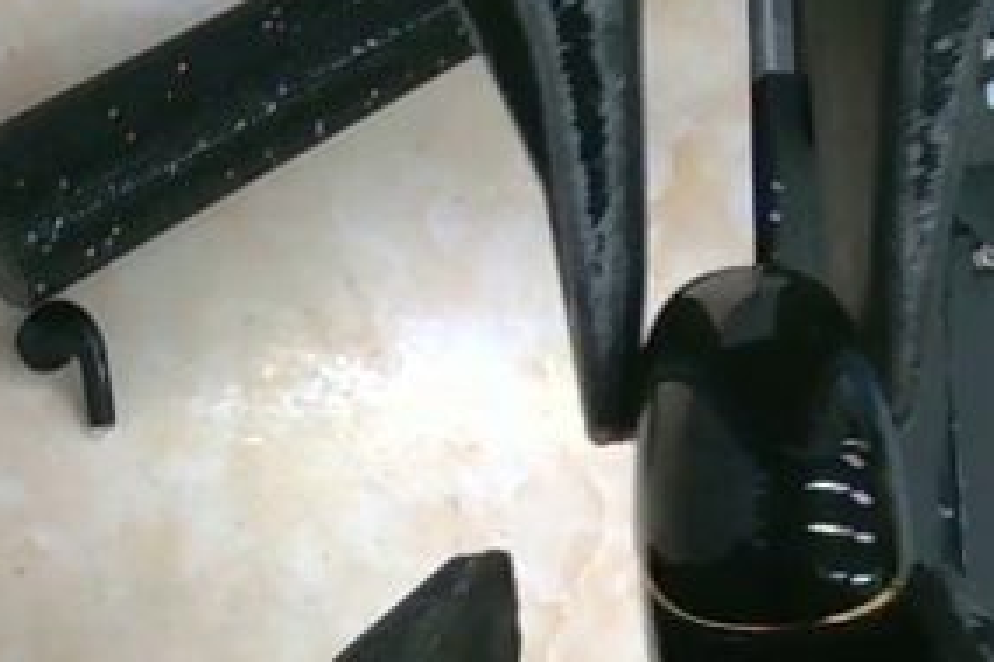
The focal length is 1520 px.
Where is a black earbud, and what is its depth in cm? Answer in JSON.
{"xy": [54, 331], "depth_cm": 34.9}
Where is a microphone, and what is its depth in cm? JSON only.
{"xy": [64, 183], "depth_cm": 33.5}
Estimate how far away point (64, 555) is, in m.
0.35
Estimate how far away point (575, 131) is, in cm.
13.2
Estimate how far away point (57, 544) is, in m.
0.35
